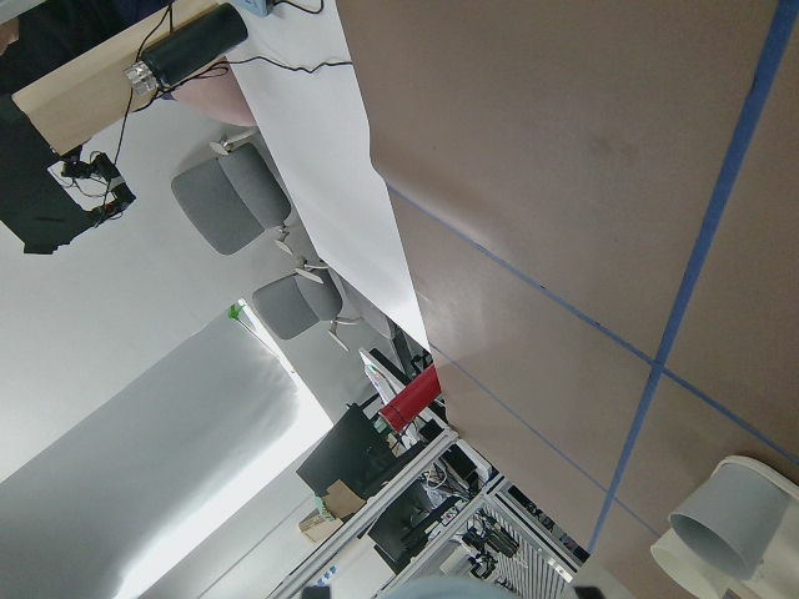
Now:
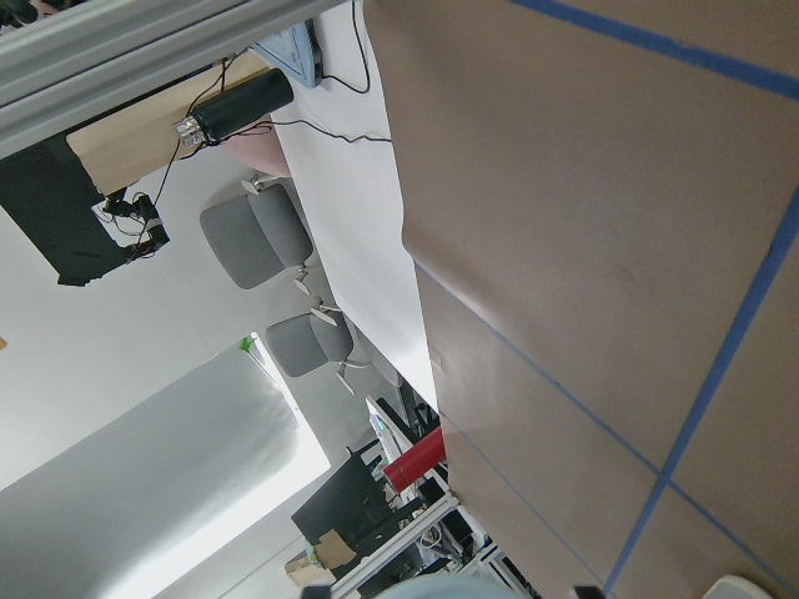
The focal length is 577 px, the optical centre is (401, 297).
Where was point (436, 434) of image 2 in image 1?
[429, 371]
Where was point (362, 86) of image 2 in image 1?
[316, 6]
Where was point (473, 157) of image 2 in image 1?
[434, 46]
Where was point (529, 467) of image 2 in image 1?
[524, 384]
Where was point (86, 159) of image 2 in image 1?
[36, 117]
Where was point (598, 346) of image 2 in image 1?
[581, 236]
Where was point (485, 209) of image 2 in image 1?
[451, 105]
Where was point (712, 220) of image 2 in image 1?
[689, 60]
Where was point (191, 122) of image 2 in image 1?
[142, 68]
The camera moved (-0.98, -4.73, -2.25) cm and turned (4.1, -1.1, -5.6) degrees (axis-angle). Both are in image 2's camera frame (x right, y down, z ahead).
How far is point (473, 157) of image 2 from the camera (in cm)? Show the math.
Same point in image 1: (434, 46)
Lens distortion: small
Without the rotation = (434, 46) rotated by (-4.1, 1.1, 5.6) degrees = (466, 98)
Shift in y = 98 - 157 = -59 px
Pixels from centre = 98 - 297 = -199 px
Depth = (focal length * move down - pixels from centre * move ahead) / shift = (577 * (-4.73) - (-199) * (-2.25)) / (-59) = (-2729.21 - 447.75) / (-59) = -3176.96 / (-59) = 53.8 cm
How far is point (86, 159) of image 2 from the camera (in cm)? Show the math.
Same point in image 1: (36, 117)
Lens distortion: small
Without the rotation = (36, 117) rotated by (-4.1, 1.1, 5.6) degrees = (75, 130)
Shift in y = 130 - 159 = -29 px
Pixels from centre = 130 - 297 = -167 px
Depth = (focal length * move down - pixels from centre * move ahead) / shift = (577 * (-4.73) - (-167) * (-2.25)) / (-29) = (-2729.21 - 375.75) / (-29) = -3104.96 / (-29) = 107.1 cm
